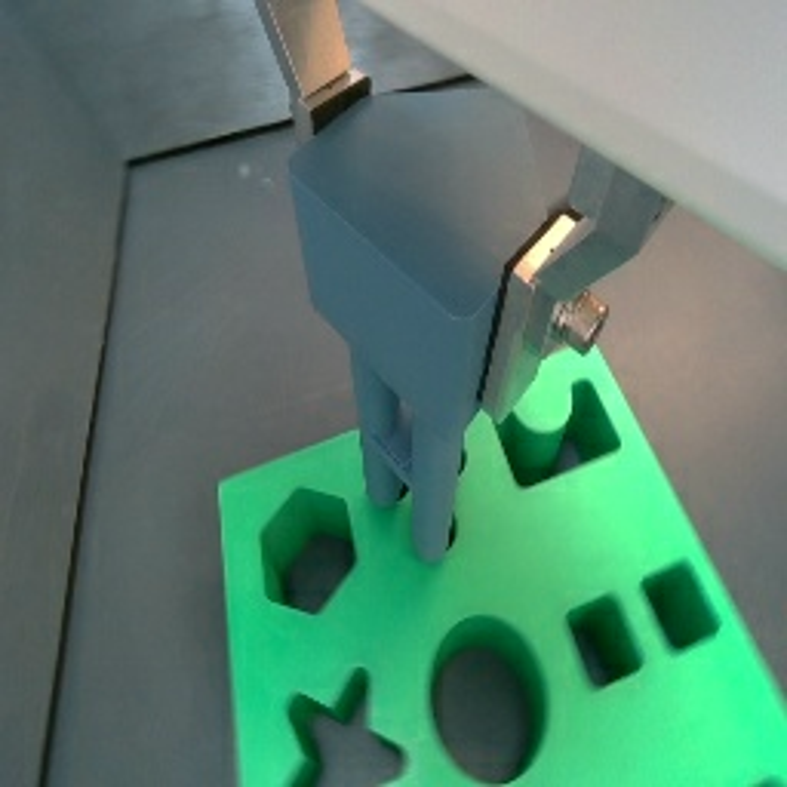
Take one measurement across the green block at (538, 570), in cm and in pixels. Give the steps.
Real size ≈ 23.7 cm
Edges: (225, 570), (711, 570)
Size in pixels = 711 - 225 = 486 px
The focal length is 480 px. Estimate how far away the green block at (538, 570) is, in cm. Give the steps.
Depth = focal length * real size / size in pixels = 480 * 23.7 / 486 = 23.4 cm
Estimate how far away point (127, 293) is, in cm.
40.9
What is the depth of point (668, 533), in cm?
23.5
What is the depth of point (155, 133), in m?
0.48
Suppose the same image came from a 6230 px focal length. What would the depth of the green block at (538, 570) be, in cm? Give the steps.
Depth = focal length * real size / size in pixels = 6230 * 23.7 / 486 = 303.8 cm
